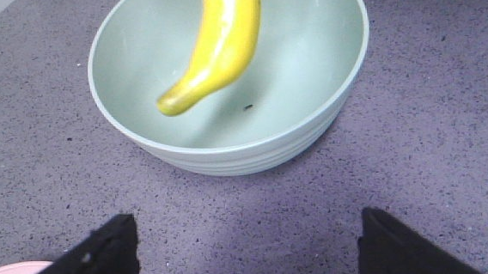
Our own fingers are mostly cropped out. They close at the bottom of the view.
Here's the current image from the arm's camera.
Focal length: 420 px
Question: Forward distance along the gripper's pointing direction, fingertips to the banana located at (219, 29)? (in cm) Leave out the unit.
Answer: 14.4

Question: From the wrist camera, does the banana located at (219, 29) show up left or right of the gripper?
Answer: left

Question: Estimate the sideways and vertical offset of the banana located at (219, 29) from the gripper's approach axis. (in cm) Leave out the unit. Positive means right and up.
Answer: -1.1, 4.7

